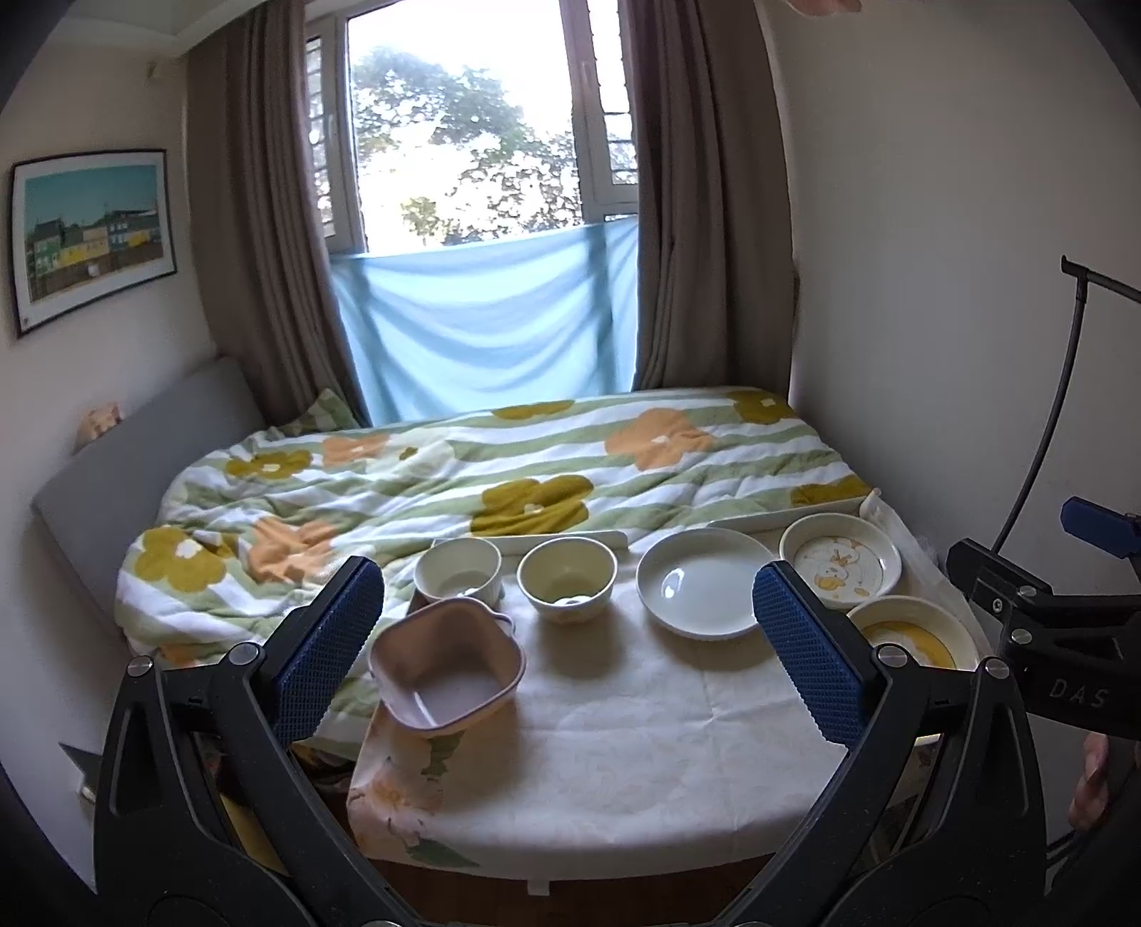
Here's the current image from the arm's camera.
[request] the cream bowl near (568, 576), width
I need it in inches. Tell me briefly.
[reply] The cream bowl near (568, 576) is roughly 4.9 inches across.
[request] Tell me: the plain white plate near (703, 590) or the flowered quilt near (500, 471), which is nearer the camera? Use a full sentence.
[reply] Comparing how far the plain white plate near (703, 590) and the flowered quilt near (500, 471) are from the camera, the nearer is the plain white plate.
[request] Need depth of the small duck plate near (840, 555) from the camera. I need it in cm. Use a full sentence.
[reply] The depth of the small duck plate near (840, 555) is 53.6 centimetres.
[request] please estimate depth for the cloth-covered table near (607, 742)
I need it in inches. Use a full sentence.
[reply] The camera sees the cloth-covered table near (607, 742) at a depth of 14.1 inches.
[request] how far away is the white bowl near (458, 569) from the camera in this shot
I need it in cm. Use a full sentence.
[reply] The camera sees the white bowl near (458, 569) at a depth of 57.2 centimetres.
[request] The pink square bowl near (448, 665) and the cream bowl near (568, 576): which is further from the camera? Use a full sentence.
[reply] Checking the pink square bowl near (448, 665) against the cream bowl near (568, 576), the farther from the camera turns out to be the cream bowl.
